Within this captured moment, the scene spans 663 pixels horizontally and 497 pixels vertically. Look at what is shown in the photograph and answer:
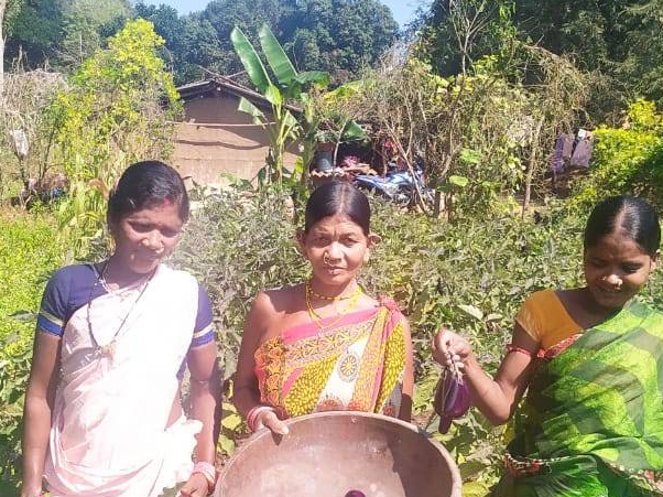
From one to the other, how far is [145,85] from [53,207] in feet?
12.4

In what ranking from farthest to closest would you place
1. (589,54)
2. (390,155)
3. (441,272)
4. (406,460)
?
(589,54), (390,155), (441,272), (406,460)

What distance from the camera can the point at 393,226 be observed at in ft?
20.1

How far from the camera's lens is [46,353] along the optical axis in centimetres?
210

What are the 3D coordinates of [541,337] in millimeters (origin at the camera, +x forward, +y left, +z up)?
(2155, -532, -231)

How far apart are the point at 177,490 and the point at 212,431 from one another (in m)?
0.23

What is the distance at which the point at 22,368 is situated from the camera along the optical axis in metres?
3.24

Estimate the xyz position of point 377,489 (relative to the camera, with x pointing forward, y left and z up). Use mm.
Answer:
(2051, -113, -600)

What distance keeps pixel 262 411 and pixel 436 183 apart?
6.55m

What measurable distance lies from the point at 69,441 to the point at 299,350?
63 centimetres

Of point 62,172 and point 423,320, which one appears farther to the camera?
point 62,172

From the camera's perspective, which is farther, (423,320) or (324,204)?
(423,320)

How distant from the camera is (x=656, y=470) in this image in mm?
2071

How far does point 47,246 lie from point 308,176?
4.33 metres

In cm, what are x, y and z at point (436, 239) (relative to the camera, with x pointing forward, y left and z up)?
(635, -78, 5)

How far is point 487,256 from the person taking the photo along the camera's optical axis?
5.86 metres

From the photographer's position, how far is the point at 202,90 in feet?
70.2

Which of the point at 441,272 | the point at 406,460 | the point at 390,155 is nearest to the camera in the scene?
the point at 406,460

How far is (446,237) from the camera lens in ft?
21.6

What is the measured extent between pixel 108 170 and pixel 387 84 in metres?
3.34

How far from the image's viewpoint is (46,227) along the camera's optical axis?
10025 millimetres

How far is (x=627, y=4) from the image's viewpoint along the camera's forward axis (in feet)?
54.9

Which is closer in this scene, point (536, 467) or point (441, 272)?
point (536, 467)
